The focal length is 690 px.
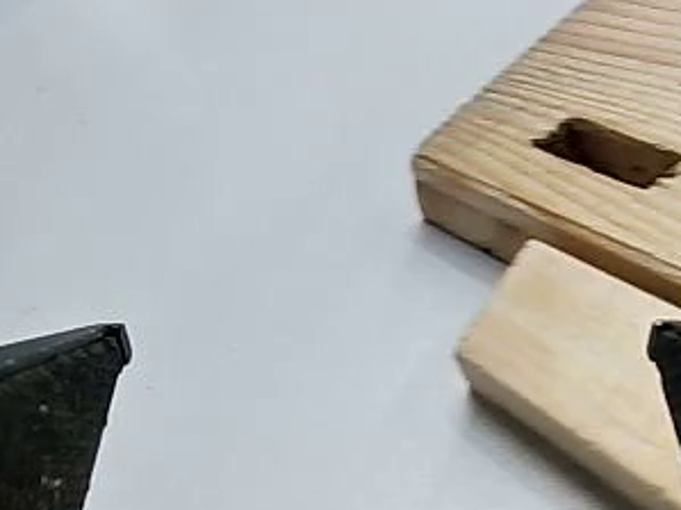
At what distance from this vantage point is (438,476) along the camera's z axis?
0.526ft

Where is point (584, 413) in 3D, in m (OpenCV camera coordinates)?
(0.048, 0.031, 0.131)

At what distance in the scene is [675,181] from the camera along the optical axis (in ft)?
0.52

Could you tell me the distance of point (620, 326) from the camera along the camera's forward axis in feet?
0.46

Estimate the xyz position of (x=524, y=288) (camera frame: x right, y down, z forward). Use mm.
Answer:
(42, 8, 156)

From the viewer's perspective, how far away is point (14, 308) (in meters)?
0.26

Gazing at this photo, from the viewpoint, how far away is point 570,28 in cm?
21.3

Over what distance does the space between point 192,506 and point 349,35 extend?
0.21m

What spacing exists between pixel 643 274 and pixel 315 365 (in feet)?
0.30

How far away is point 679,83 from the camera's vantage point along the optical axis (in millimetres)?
180

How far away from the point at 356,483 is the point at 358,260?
0.242 ft

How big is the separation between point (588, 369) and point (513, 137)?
0.07m

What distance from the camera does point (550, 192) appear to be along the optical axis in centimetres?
16.9

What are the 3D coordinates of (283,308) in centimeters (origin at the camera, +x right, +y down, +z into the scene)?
(-1.8, 1.7, 21.5)

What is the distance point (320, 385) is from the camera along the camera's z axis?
0.624 feet

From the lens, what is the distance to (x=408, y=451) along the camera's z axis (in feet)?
0.55

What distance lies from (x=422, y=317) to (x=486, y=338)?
1.69 inches

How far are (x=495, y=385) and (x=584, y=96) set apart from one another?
0.09 m
